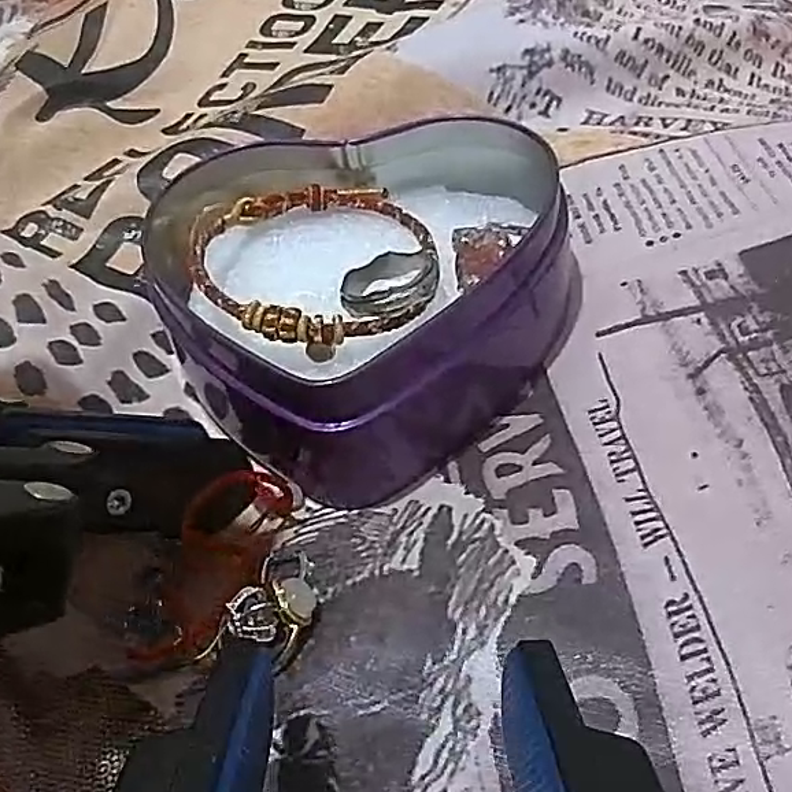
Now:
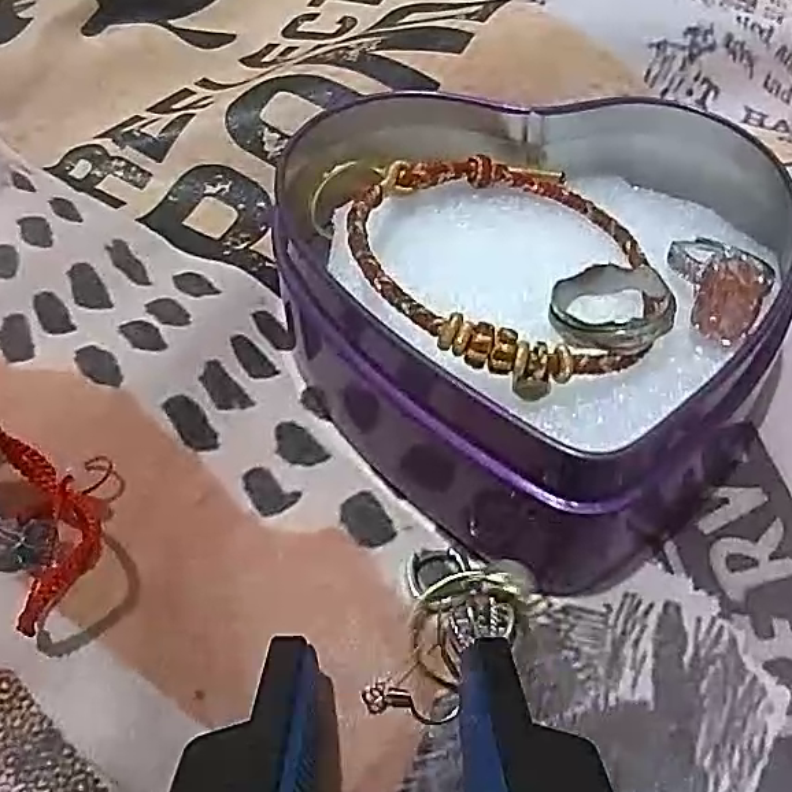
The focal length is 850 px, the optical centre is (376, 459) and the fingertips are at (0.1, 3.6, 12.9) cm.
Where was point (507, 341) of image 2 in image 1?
[289, 316]
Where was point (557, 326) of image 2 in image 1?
[342, 304]
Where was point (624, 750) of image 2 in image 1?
[392, 607]
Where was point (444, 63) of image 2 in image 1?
[308, 113]
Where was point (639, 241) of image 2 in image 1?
[431, 232]
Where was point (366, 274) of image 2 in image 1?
[197, 281]
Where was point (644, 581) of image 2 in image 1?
[427, 491]
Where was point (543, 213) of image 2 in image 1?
[361, 222]
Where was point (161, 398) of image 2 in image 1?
[76, 397]
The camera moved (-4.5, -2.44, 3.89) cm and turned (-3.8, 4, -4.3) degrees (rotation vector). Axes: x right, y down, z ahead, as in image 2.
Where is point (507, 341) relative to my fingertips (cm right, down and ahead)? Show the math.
In image 1: (289, 316)
Lens distortion: small
Without the rotation = (289, 316) rotated by (3.8, -4, 4.3) degrees = (240, 247)
Parallax in x = 240 - 507 = -267 px
Pixels from centre = 240 - 376 = -136 px
Depth = (focal length · move right - pixels from centre · move ahead) / parallax = (850 · (-4.5) - (-136) · 3.89) / (-267) = (-3825 - (-529.04)) / (-267) = -3295.96 / (-267) = 12.3 cm
Right of the camera = (x - centre x) · depth / focal length = (507 - 376) · 12.3 / 850 = 1.9 cm
Down from the camera = (y - centre y) · depth / focal length = (341 - 459) · 12.3 / 850 = -1.7 cm
From the fingertips = (right, down, depth) - fingertips = (1.9, -1.7, 12.3) - (0.1, 3.6, 12.9) = (1.8, -5.3, -0.6) cm
Between the fingers? no
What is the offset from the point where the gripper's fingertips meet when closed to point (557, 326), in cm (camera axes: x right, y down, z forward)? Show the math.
In image 1: (342, 304)
Lens distortion: small
Without the rotation = (342, 304) rotated by (3.8, -4, 4.3) degrees = (296, 240)
Parallax in x = 296 - 557 = -261 px
Pixels from centre = 296 - 376 = -80 px
Depth = (focal length · move right - pixels from centre · move ahead) / parallax = (850 · (-4.5) - (-80) · 3.89) / (-261) = (-3825 - (-311.2)) / (-261) = -3513.8 / (-261) = 13.5 cm
Right of the camera = (x - centre x) · depth / focal length = (557 - 376) · 13.5 / 850 = 2.9 cm
Down from the camera = (y - centre y) · depth / focal length = (326 - 459) · 13.5 / 850 = -2.1 cm
From the fingertips = (right, down, depth) - fingertips = (2.9, -2.1, 13.5) - (0.1, 3.6, 12.9) = (2.8, -5.7, 0.6) cm
Between the fingers? no
